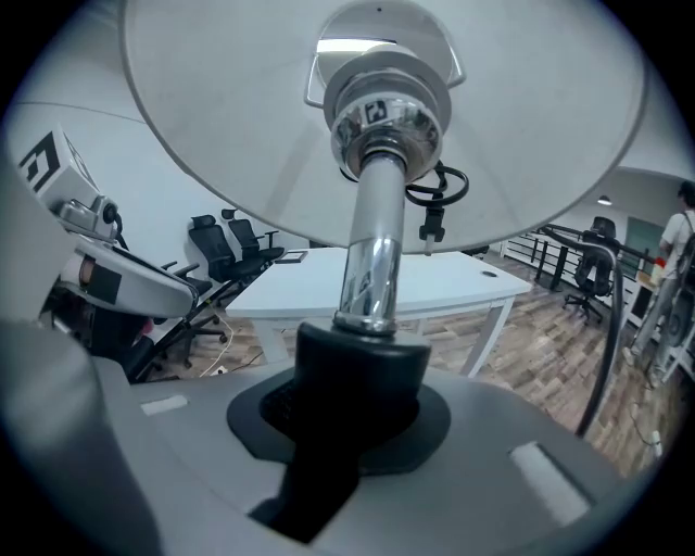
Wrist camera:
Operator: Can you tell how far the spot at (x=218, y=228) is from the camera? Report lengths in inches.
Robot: About 68.7 inches.
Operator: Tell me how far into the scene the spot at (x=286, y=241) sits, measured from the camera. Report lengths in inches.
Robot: The depth is 102.8 inches.
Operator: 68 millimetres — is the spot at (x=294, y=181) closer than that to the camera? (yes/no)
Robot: No
